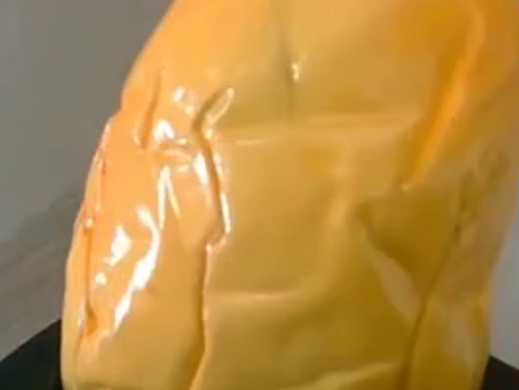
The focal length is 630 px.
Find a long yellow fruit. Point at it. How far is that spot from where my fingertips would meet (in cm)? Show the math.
Where the fingertips would meet: at (237, 334), depth ≈ 11.0 cm
Long yellow fruit: at (293, 227), depth ≈ 6.2 cm
Forward = object depth − fingertip depth = 6.2 − 11.0 = -4.8 cm
Right of the fingertips ≈ 0.1 cm
Down from the fingertips ≈ -1.9 cm
Total distance = √(forward² + right² + down²) = √((-4.8)² + 0.1² + (-1.9)²) = 5.2 cm
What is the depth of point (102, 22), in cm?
14.9
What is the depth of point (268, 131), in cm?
6.3
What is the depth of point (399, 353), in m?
0.065
